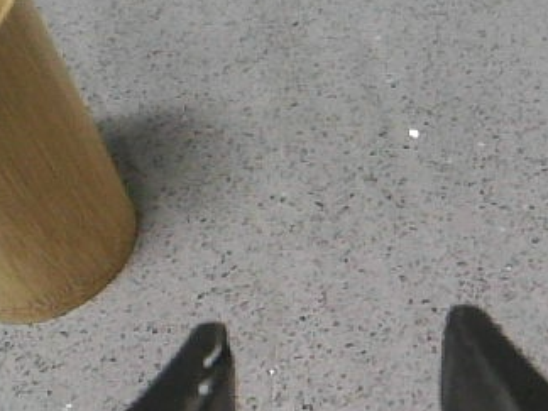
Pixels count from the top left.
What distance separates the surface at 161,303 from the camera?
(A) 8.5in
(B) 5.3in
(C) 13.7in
(C)
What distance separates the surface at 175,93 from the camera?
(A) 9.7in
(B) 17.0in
(B)
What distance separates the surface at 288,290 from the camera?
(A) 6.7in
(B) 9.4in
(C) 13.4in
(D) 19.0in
(C)
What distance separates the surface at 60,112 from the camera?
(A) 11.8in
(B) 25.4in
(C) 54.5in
(A)
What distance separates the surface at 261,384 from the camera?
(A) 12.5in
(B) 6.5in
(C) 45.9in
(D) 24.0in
(A)
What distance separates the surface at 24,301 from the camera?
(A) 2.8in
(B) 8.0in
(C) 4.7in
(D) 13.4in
(D)
